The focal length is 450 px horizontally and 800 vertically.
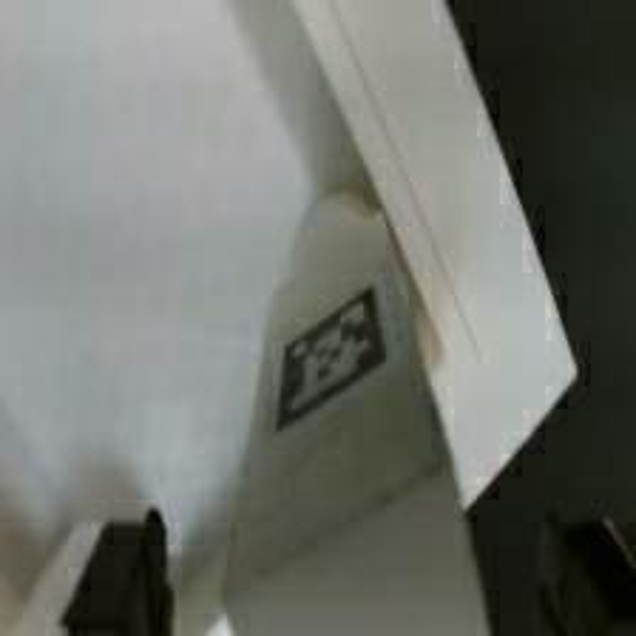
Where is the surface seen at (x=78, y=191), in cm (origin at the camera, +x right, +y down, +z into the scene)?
(-7.3, -2.0, 13.4)

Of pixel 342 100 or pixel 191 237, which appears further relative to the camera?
pixel 191 237

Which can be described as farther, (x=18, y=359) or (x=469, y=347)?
(x=18, y=359)

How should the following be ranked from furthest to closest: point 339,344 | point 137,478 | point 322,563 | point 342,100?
1. point 137,478
2. point 342,100
3. point 339,344
4. point 322,563

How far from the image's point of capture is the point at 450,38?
0.346 feet

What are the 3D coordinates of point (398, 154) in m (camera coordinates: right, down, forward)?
(0.019, -0.022, 0.110)

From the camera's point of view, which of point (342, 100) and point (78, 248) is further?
point (78, 248)

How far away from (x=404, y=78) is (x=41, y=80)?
0.334 ft

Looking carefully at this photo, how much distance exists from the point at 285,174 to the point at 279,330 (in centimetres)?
4.2

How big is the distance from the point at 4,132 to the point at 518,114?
0.152m

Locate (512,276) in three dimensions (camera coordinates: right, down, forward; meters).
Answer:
(0.049, -0.005, 0.117)

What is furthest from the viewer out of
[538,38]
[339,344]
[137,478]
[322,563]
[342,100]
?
[137,478]

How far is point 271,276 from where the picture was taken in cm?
14.1

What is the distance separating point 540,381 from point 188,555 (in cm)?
11.9

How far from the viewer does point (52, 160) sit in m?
0.132

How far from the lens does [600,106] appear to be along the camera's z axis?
136 millimetres

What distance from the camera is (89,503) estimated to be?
0.155 metres

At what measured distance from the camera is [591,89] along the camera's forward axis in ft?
0.444

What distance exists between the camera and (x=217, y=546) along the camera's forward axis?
15.9cm

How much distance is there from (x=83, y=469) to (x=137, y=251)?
0.161 ft

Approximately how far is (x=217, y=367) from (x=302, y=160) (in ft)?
0.156

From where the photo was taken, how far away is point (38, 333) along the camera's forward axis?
143 mm

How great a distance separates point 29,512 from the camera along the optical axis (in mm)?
155
